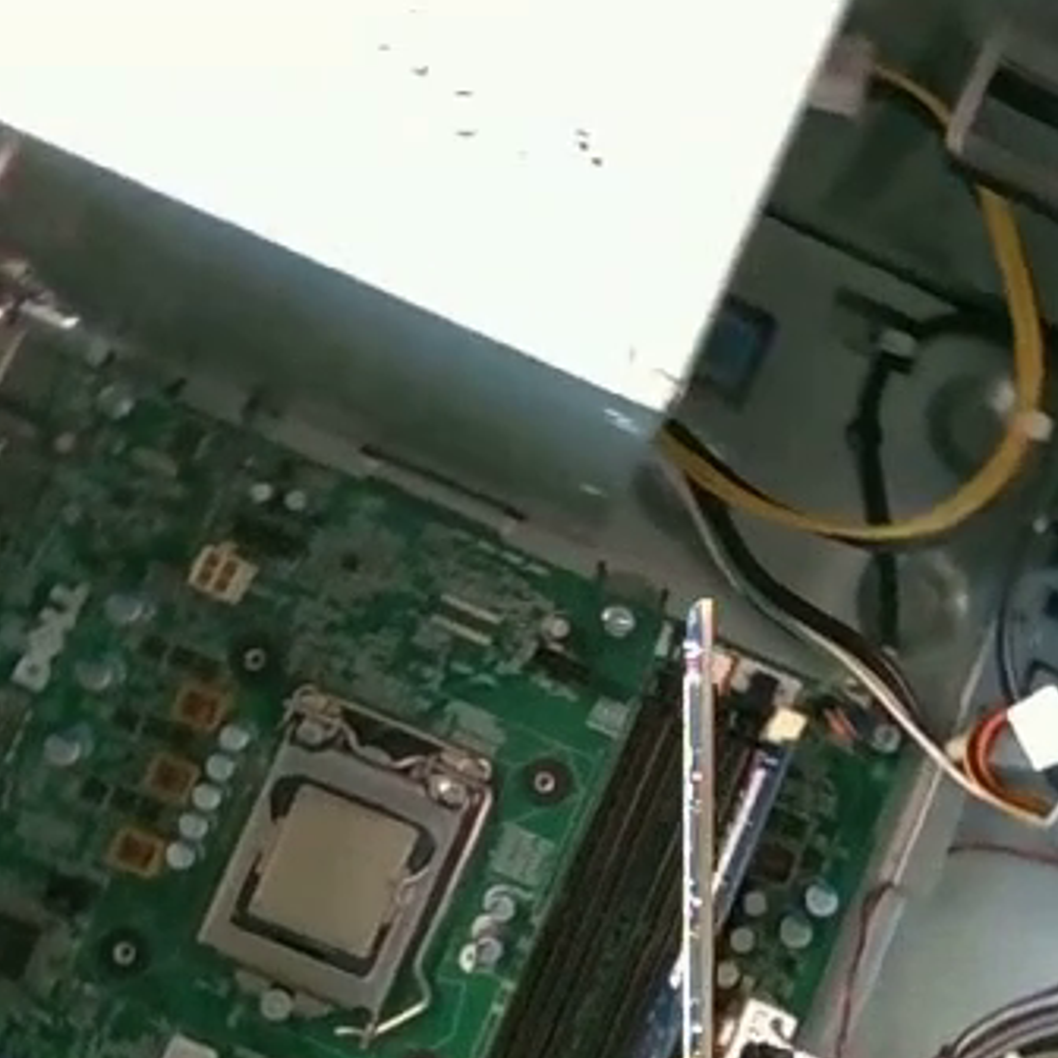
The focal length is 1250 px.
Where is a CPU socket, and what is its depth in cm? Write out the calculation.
Location: (366, 817)
Edge pixels: (304, 992), (411, 729)
Span in the image = sqrt((411 - 304)**2 + (992 - 729)**2) = 284 px
True span ~ 6.6 cm
Distance from the camera = focal length * true span / span in the image = 1250 * 6.6 / 284 = 29.0 cm
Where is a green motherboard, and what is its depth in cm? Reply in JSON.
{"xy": [51, 1031], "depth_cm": 29.0}
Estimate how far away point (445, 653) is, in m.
0.304
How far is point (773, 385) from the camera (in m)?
0.327
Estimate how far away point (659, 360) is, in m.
0.168
